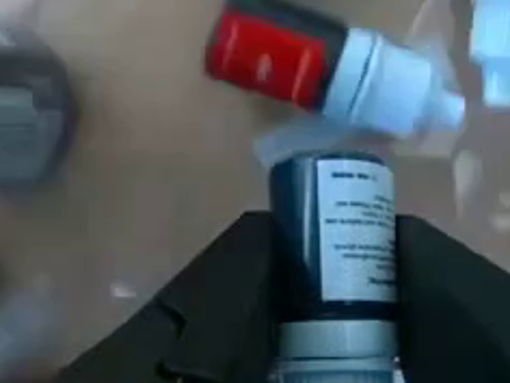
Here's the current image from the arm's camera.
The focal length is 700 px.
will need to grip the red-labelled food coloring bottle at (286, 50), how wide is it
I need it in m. 0.016
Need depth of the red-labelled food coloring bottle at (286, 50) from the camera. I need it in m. 0.120
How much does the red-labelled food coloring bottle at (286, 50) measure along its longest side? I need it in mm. 50
